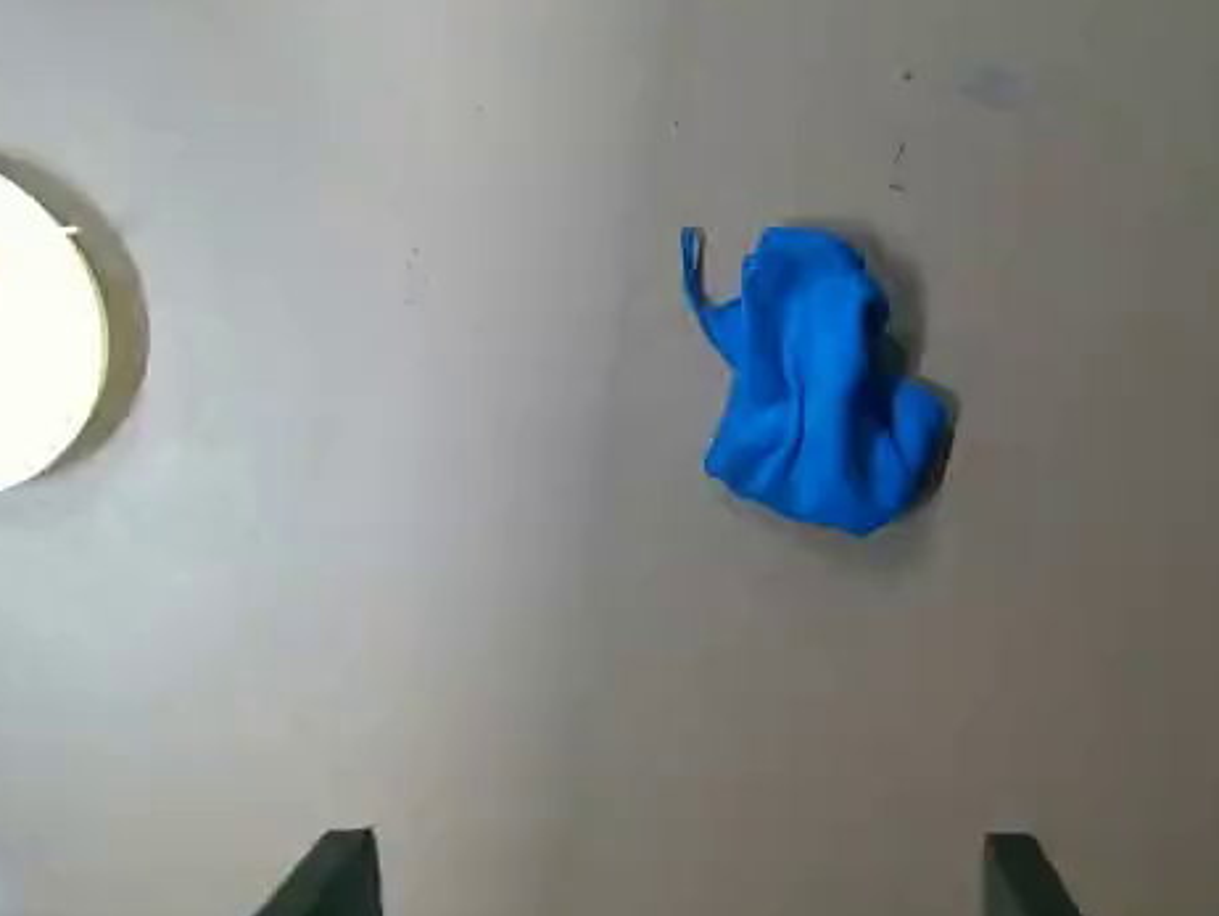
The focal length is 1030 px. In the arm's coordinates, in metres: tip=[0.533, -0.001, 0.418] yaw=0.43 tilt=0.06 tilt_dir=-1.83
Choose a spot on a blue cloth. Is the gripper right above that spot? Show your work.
Blue cloth: pixel (827, 439)
Where the gripper would land: (757, 472)
Offset right in the picture ≈ 0.036 m
Offset up in the picture ≈ 0.019 m
Picture right, in the arm's axes = (cos(yaw), sin(yaw)) = (cos(0.43), sin(0.43)) = (0.909, 0.417)
Picture up, in the arm's axes = (-sin(yaw), cos(yaw)) = (-0.417, 0.909)
Move = offset right × picture right + offset up × picture up = 0.036 × (0.909, 0.417) + 0.019 × (-0.417, 0.909) = (0.025, 0.032) m
Target = tip + move = (0.533, -0.001) + (0.025, 0.032) = (0.558, 0.031) m
Distance to move = √(0.025² + 0.032²) = 0.041 m
Lined up (within 0.02 m)? 0.041 ≥ 0.02, so no
